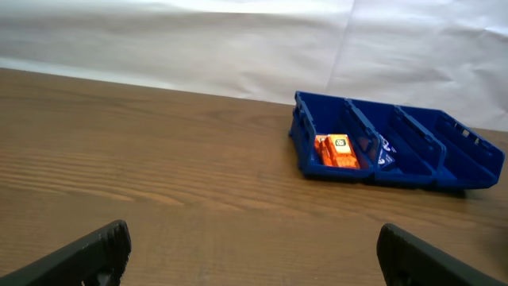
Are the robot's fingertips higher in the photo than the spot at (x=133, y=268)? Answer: Yes.
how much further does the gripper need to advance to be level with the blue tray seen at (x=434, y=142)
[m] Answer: 0.289 m along the approach axis.
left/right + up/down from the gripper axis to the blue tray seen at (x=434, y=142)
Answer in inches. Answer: The in-plane displacement from the gripper axis to the blue tray seen at (x=434, y=142) amounts to 10.2 in right and 3.7 in down.
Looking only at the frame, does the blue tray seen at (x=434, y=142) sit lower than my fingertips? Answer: No.
